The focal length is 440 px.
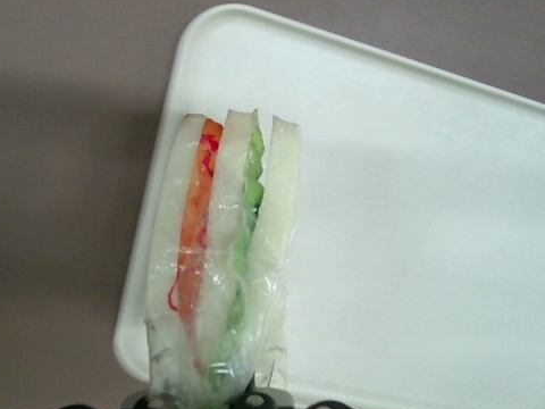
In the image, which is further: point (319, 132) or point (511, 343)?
point (511, 343)

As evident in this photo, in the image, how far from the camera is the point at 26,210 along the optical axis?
293 mm

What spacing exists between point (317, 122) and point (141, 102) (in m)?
0.115

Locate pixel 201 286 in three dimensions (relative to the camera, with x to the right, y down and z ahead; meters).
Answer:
(-0.020, 0.023, 0.123)

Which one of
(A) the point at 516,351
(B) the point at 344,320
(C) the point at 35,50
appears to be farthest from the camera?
(A) the point at 516,351

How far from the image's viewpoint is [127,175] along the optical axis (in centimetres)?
29.3

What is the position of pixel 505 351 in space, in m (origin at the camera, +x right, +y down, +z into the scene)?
(0.191, 0.120, 0.358)

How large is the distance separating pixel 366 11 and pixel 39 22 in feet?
0.658

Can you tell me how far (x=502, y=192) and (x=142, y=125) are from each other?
25.8 cm

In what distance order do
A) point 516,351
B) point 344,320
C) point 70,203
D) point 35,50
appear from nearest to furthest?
1. point 35,50
2. point 70,203
3. point 344,320
4. point 516,351

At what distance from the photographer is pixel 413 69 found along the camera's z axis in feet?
0.951

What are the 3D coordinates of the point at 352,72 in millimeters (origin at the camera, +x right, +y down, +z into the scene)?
(52, -87, 287)

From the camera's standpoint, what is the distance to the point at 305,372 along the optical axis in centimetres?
34.5

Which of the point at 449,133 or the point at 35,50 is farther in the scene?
the point at 449,133

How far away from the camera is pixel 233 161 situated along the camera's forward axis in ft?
0.467

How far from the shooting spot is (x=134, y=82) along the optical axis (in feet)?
0.909

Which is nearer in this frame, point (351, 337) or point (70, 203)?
point (70, 203)

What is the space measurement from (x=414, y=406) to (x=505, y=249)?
149 mm

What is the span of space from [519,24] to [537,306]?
0.215 metres

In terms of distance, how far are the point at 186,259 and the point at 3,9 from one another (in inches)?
9.03

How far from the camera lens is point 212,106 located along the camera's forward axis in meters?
0.283

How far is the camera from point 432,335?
34.8 cm

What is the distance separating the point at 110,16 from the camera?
265 mm
